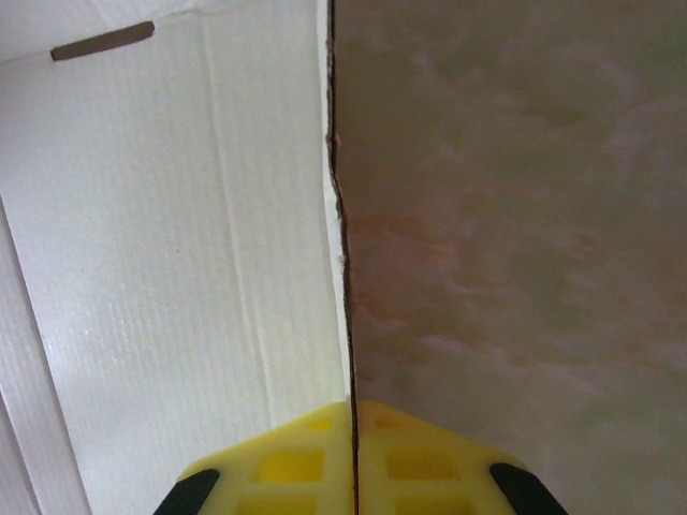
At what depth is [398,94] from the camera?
0.159 meters

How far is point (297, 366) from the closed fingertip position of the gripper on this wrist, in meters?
0.074

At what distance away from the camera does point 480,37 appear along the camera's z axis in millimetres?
155

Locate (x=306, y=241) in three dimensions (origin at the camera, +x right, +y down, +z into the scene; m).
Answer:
(-0.015, -0.006, 0.158)

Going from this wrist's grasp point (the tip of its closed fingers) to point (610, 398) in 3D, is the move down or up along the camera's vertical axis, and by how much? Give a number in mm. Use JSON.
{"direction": "down", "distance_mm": 19}

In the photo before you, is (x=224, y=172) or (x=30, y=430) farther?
(x=30, y=430)

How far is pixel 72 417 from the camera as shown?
17.8cm

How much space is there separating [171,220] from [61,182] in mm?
48

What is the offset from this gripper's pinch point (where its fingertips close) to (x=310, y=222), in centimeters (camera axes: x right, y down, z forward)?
(-1.5, -5.0, 6.4)

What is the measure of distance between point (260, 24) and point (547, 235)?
0.434ft

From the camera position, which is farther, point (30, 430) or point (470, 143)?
point (30, 430)

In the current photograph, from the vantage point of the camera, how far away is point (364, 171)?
16.3 centimetres

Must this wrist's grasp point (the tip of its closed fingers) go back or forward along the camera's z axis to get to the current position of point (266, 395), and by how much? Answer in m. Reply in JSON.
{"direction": "forward", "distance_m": 0.072}

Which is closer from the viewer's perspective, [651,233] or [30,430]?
[651,233]

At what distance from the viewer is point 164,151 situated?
15.6cm

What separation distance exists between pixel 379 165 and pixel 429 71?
4.0 cm

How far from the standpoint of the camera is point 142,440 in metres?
0.174

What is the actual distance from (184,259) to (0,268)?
0.270 ft

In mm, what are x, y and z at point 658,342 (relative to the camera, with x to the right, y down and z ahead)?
(120, 33, 159)

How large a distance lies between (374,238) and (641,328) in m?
0.109

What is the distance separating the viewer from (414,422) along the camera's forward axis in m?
0.079

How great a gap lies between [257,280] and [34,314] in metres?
0.098

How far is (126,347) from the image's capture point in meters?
0.170

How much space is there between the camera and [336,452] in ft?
0.229

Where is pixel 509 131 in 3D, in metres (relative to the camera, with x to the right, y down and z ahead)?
(0.061, -0.048, 0.157)
